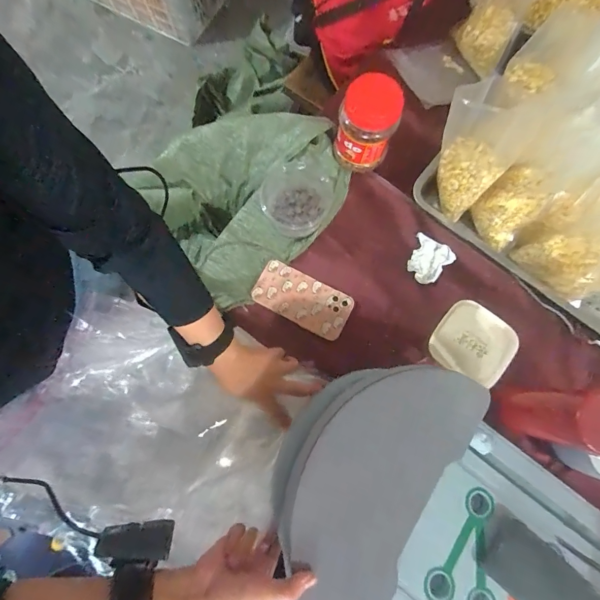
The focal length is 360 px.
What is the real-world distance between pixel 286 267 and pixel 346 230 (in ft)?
0.408

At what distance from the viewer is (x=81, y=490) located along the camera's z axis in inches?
18.31

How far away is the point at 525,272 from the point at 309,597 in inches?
20.81

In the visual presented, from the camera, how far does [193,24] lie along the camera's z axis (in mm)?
1356

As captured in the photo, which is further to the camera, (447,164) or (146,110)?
(146,110)

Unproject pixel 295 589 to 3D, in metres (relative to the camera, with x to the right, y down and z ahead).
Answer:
(-0.005, 0.287, 0.360)

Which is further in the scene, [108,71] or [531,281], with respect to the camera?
[108,71]

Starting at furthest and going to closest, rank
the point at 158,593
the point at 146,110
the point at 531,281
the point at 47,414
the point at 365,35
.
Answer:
the point at 146,110, the point at 365,35, the point at 531,281, the point at 47,414, the point at 158,593

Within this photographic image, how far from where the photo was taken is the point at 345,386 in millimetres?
494

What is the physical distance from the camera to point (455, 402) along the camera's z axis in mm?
446

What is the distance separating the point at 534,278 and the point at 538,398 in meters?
0.206

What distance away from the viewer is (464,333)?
53.2 centimetres

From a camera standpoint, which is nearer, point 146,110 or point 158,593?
point 158,593

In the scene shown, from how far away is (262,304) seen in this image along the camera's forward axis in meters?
0.599

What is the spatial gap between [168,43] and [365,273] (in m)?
1.337

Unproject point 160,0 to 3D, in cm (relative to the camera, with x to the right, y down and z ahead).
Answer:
(-47.5, -102.1, 123.5)

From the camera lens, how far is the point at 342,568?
0.400 metres

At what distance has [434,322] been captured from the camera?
1.909 ft

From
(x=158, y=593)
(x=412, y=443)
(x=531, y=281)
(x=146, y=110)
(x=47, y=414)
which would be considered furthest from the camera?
(x=146, y=110)

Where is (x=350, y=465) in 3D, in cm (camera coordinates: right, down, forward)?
(6.4, 21.1, 46.1)

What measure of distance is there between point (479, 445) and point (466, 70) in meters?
0.665

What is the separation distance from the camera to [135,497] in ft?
1.554

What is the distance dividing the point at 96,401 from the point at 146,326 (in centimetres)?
13.6
